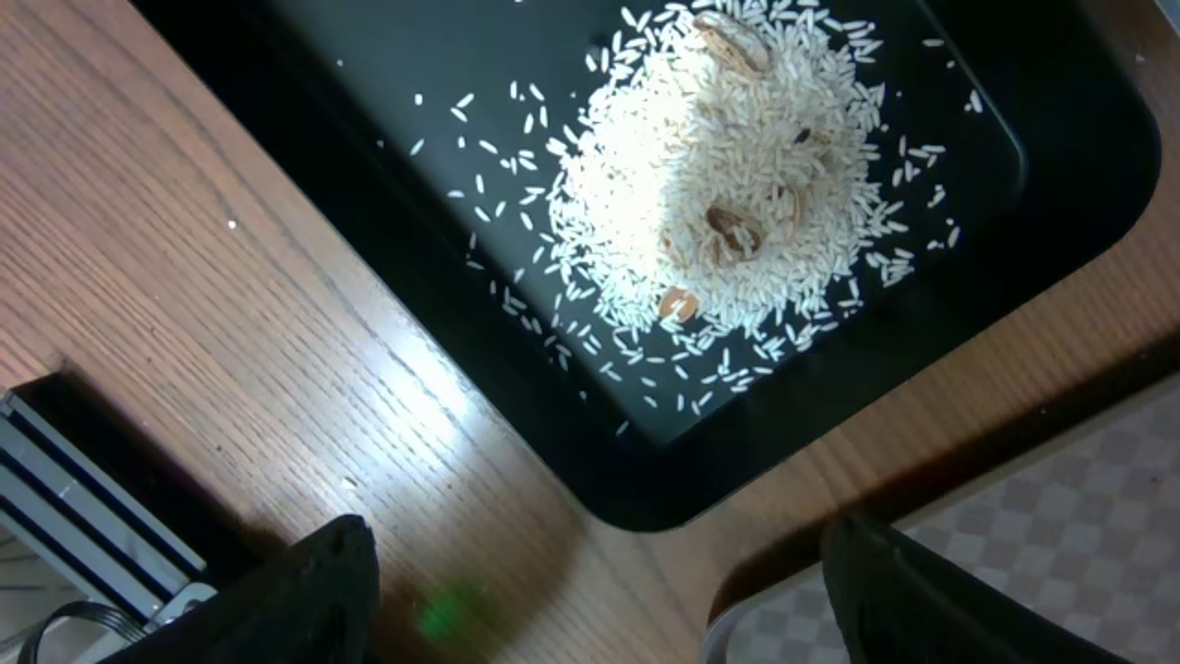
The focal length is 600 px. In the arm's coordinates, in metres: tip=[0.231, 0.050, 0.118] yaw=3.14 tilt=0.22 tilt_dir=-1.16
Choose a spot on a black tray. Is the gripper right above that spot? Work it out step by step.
Black tray: at (1033, 148)
Spot straight below the gripper: (624, 338)
Offset right in the image: about 0.125 m
Offset up in the image: about 0.066 m
Image right, in the arm's axes = (cos(yaw), sin(yaw)) = (cos(3.14), sin(3.14)) = (-1.000, 0.002)
Image up, in the arm's axes = (-sin(yaw), cos(yaw)) = (-0.002, -1.000)
Move = offset right * image right + offset up * image up = 0.125 * (-1.000, 0.002) + 0.066 * (-0.002, -1.000) = (-0.125, -0.066) m
New position = tip + move = (0.231, 0.050) + (-0.125, -0.066) = (0.106, -0.016) m
Length of the move = sqrt((-0.125)^2 + (-0.066)^2) = 0.141 m
Lined up (within 0.02 m)? 0.141 >= 0.02, so no
